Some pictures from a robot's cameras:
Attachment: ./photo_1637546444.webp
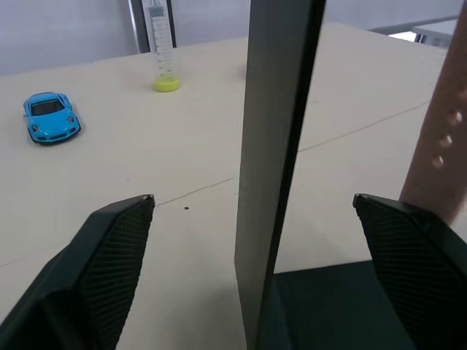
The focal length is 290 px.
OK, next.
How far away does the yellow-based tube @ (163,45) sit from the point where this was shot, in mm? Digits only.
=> 369
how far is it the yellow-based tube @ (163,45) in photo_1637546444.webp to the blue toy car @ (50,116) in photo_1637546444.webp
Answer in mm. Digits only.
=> 165
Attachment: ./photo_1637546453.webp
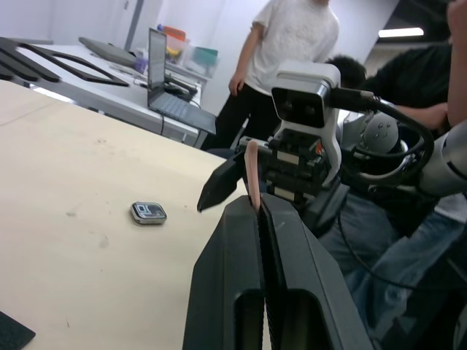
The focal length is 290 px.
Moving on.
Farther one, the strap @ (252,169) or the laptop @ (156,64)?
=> laptop
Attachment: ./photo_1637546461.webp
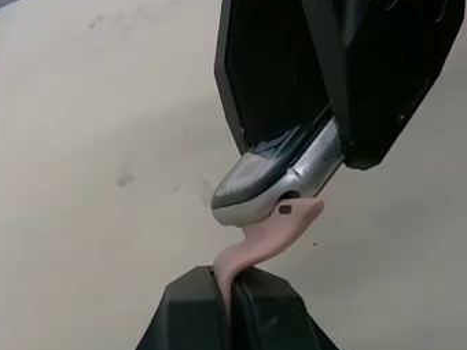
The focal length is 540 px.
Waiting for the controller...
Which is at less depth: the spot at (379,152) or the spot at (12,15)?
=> spot at (379,152)
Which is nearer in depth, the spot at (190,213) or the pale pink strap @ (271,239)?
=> pale pink strap @ (271,239)
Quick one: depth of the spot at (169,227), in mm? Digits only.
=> 254
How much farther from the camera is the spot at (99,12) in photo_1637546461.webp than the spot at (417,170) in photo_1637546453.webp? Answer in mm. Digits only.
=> 199
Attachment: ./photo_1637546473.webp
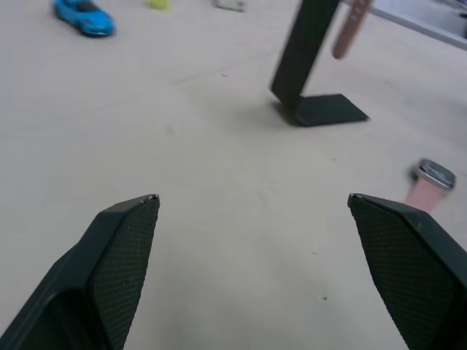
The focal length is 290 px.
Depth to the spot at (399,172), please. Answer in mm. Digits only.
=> 278
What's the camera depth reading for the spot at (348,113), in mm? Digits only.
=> 340
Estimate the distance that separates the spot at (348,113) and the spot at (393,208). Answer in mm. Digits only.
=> 289
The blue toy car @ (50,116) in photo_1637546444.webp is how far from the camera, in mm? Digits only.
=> 287
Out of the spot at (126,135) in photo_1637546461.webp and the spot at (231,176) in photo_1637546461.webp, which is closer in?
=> spot at (231,176) in photo_1637546461.webp
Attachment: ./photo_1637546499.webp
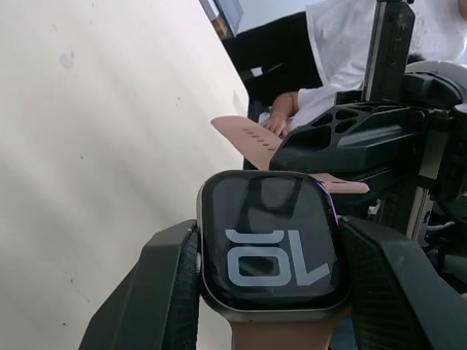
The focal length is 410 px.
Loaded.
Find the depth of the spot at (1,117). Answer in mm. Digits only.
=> 181
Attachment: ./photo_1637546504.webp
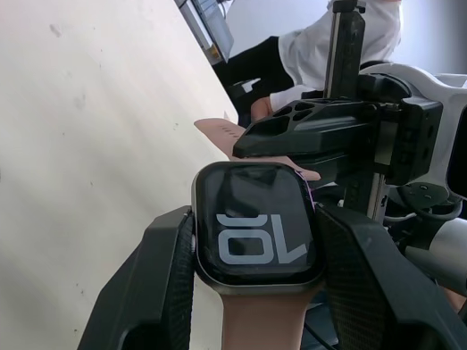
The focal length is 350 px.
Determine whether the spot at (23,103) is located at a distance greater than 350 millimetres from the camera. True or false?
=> False
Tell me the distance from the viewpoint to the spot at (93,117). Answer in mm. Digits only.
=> 246
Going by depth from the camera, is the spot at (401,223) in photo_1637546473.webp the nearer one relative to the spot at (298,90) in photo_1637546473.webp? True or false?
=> True
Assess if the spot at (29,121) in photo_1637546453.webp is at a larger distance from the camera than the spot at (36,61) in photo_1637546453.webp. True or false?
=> False
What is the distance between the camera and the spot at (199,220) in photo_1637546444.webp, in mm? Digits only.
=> 203
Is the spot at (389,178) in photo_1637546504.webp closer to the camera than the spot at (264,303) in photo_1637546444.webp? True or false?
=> False
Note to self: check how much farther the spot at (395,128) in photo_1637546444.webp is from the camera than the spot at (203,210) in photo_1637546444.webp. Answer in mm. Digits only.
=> 86
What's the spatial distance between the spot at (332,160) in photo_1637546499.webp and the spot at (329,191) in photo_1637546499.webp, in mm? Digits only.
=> 14
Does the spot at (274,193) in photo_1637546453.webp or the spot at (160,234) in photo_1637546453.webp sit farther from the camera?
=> spot at (160,234) in photo_1637546453.webp
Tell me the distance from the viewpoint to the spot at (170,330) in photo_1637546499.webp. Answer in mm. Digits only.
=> 63
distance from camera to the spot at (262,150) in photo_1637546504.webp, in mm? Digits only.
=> 117
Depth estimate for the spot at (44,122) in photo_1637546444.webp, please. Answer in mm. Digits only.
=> 282
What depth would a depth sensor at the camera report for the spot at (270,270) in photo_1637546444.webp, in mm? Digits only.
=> 73
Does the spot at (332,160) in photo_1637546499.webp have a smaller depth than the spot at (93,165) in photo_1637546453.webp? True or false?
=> True
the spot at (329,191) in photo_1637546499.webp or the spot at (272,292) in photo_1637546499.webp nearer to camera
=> spot at (272,292) in photo_1637546499.webp
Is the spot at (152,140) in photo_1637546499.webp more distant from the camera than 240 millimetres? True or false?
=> True
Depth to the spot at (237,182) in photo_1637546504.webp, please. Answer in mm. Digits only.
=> 106
